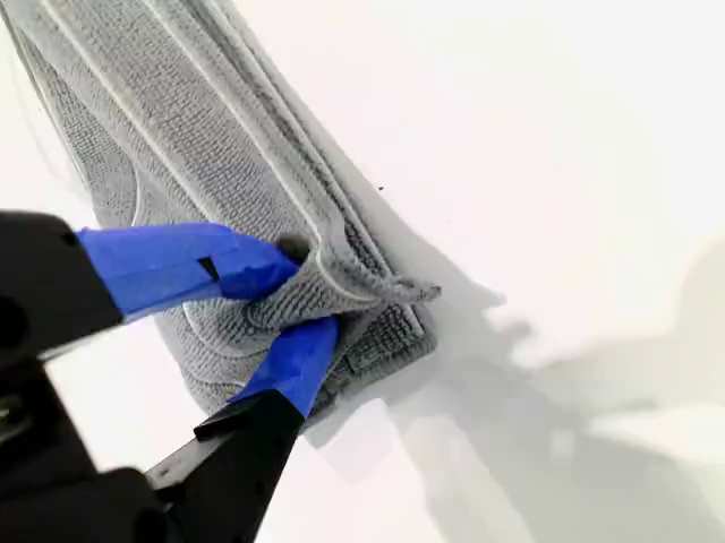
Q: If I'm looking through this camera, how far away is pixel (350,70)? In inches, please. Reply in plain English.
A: Along the camera's viewing axis, pixel (350,70) is 6.4 in out.
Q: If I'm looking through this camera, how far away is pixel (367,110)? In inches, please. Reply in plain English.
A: Along the camera's viewing axis, pixel (367,110) is 6.5 in out.
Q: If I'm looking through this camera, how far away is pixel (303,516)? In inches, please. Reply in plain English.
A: Along the camera's viewing axis, pixel (303,516) is 9.2 in out.
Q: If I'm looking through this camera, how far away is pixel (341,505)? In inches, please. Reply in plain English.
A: Along the camera's viewing axis, pixel (341,505) is 8.7 in out.
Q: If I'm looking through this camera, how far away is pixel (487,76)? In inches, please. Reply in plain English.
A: Along the camera's viewing axis, pixel (487,76) is 5.7 in out.
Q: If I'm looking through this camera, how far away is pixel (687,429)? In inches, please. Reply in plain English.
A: Along the camera's viewing axis, pixel (687,429) is 5.7 in out.
